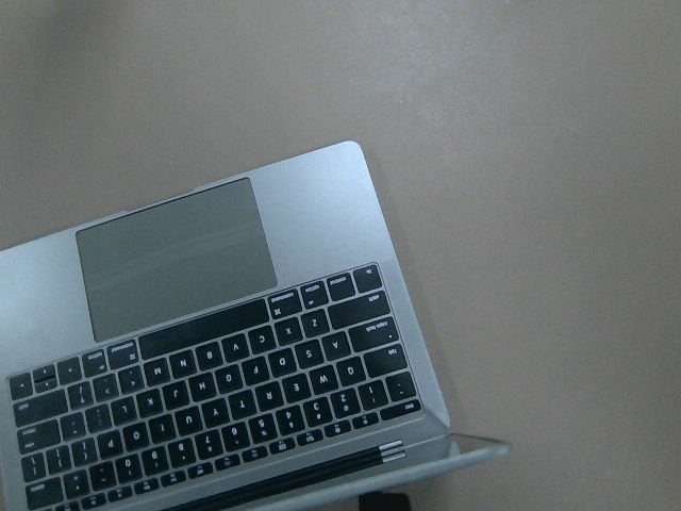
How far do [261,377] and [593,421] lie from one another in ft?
0.716

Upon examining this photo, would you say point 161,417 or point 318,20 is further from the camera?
point 318,20

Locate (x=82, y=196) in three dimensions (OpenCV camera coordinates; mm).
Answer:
(-200, -44, 380)

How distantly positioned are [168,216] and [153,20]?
0.567 feet

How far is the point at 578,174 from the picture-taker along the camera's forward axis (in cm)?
34.8

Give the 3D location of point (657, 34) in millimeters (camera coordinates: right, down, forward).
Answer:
(234, -163, 363)

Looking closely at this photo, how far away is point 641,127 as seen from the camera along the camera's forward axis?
350 mm

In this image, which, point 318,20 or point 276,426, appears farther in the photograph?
point 318,20

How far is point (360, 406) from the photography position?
0.323 meters

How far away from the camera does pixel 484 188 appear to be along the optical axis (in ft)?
1.157

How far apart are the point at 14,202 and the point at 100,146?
0.080 metres

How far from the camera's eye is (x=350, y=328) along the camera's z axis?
333 mm

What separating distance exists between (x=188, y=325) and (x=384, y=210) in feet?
0.526

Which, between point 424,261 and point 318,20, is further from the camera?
point 318,20

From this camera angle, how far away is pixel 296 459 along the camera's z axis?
1.051ft

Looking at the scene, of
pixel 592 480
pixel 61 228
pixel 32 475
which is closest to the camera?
pixel 592 480

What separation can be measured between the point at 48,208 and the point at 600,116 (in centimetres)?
42.0

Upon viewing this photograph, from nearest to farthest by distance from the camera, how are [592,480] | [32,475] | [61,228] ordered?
[592,480], [32,475], [61,228]

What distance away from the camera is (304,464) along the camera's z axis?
31.9 cm

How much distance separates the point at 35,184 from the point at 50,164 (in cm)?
1.9

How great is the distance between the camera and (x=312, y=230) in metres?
0.349

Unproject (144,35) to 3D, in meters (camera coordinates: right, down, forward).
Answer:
(-0.162, -0.179, 0.403)

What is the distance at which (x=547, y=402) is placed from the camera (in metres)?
0.321
